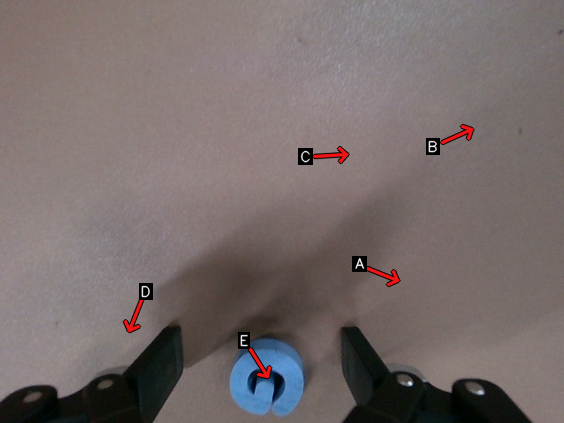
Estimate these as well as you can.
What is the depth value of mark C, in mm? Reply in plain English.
It's roughly 133 millimetres from the lens.
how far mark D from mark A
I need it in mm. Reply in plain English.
Around 117 millimetres.
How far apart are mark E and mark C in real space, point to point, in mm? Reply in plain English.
Around 97 millimetres.
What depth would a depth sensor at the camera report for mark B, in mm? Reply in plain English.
It's roughly 130 millimetres from the lens.
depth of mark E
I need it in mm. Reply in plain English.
Roughly 143 millimetres from the viewpoint.
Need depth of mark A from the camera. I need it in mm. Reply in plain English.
Depth: 141 millimetres.
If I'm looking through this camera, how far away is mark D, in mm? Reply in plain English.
Close to 149 millimetres.
